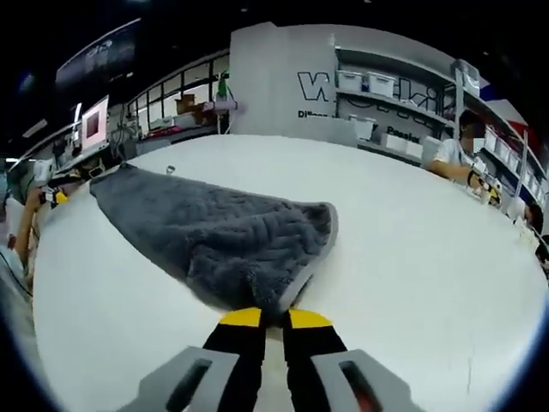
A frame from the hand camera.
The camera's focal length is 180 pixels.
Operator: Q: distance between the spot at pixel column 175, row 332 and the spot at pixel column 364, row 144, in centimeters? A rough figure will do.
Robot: Approx. 210 cm
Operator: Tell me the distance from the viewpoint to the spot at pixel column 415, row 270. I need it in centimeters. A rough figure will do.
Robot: Approx. 15 cm
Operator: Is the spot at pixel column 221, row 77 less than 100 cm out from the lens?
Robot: Nope
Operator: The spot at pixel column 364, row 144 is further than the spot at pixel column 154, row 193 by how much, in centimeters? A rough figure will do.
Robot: Approx. 141 cm
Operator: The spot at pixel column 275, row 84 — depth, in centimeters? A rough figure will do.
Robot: Approx. 210 cm
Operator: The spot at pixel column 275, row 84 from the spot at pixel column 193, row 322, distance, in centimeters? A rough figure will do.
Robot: Approx. 285 cm
